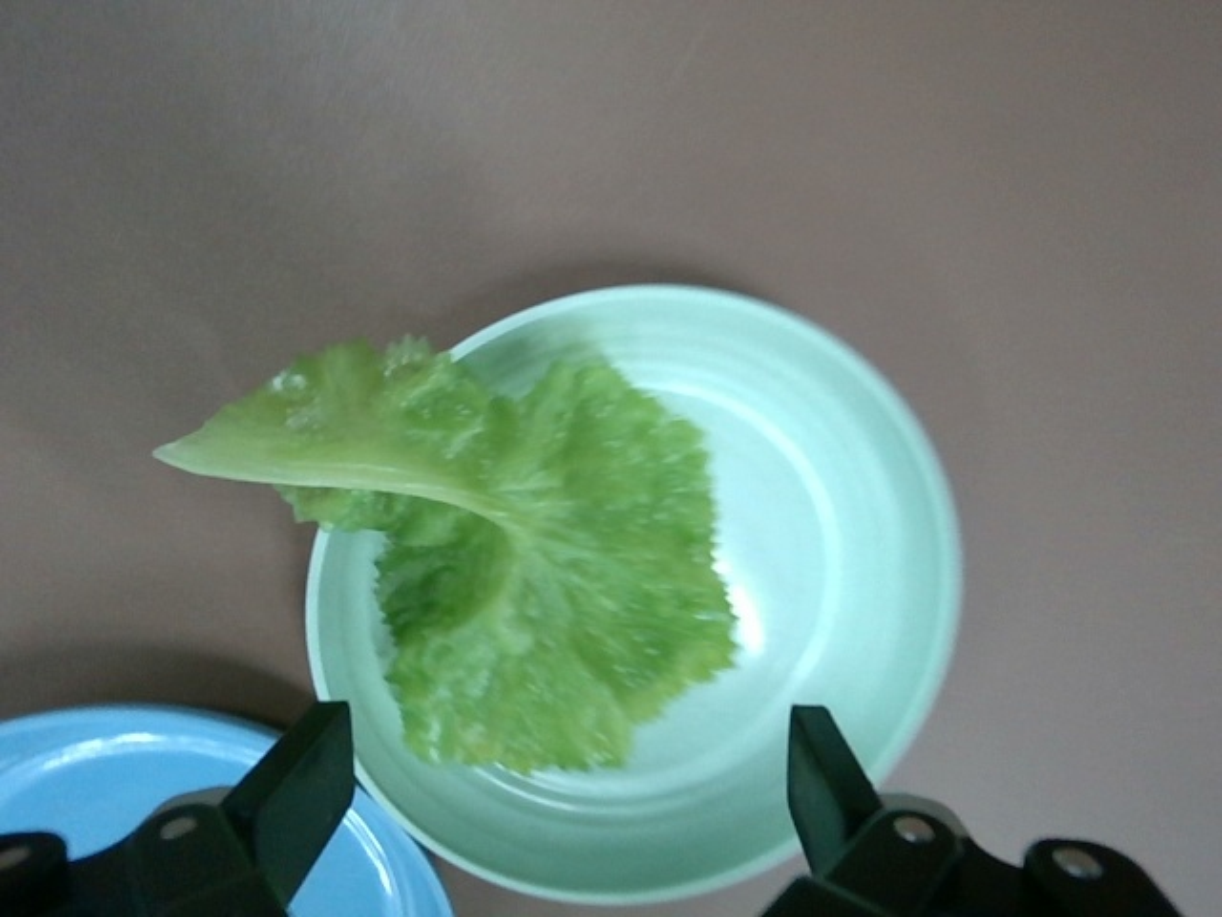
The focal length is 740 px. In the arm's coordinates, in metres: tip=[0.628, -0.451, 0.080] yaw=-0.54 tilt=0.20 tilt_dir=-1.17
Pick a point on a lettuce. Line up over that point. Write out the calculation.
Lettuce: pixel (554, 602)
Where the gripper would land: (550, 633)
Offset right in the picture ≈ 0.002 m
Offset up in the picture ≈ 0.010 m
Picture right, in the arm's axes = (cos(yaw), sin(yaw)) = (cos(-0.54), sin(-0.54)) = (0.858, -0.514)
Picture up, in the arm's axes = (-sin(yaw), cos(yaw)) = (0.514, 0.858)
Move = offset right · picture right + offset up · picture up = 0.002 · (0.858, -0.514) + 0.010 · (0.514, 0.858) = (0.007, 0.008) m
New position = tip + move = (0.628, -0.451) + (0.007, 0.008) = (0.635, -0.443) m
Distance to move = √(0.007² + 0.008²) = 0.011 m
Lined up before the move (within 0.02 m)? 0.011 < 0.02, so yes
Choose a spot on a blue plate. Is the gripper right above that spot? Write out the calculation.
Blue plate: pixel (86, 772)
Where the gripper would land: (550, 633)
Offset right in the picture ≈ -0.141 m
Offset up in the picture ≈ -0.039 m
Picture right, in the arm's axes = (cos(yaw), sin(yaw)) = (cos(-0.54), sin(-0.54)) = (0.858, -0.514)
Picture up, in the arm's axes = (-sin(yaw), cos(yaw)) = (0.514, 0.858)
Move = offset right · picture right + offset up · picture up = -0.141 · (0.858, -0.514) + (-0.039) · (0.514, 0.858) = (-0.141, 0.039) m
New position = tip + move = (0.628, -0.451) + (-0.141, 0.039) = (0.487, -0.412) m
Distance to move = √((-0.141)² + 0.039²) = 0.146 m
Lined up (within 0.02 m)? 0.146 ≥ 0.02, so no
